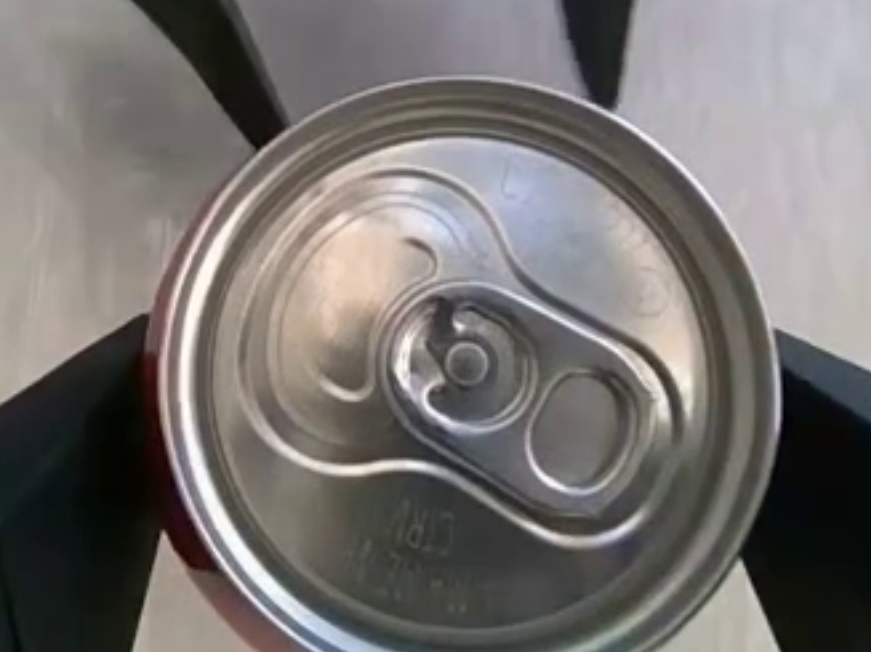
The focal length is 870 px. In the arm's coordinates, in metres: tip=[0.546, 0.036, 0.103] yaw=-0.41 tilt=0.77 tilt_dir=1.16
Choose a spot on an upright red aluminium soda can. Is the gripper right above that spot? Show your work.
Upright red aluminium soda can: pixel (462, 373)
Spot straight below the gripper: (440, 347)
Gap right in the picture ≈ 0.001 m
Gap up in the picture ≈ -0.005 m
Picture right, in the arm's axes = (cos(yaw), sin(yaw)) = (cos(-0.41), sin(-0.41)) = (0.917, -0.399)
Picture up, in the arm's axes = (-sin(yaw), cos(yaw)) = (0.399, 0.917)
Move = gap right × picture right + gap up × picture up = 0.001 × (0.917, -0.399) + (-0.005) × (0.399, 0.917) = (-0.001, -0.005) m
Target = tip + move = (0.546, 0.036) + (-0.001, -0.005) = (0.545, 0.031) m
Length of the move = √((-0.001)² + (-0.005)²) = 0.005 m
Lined up (within 0.02 m)? 0.005 < 0.02, so yes
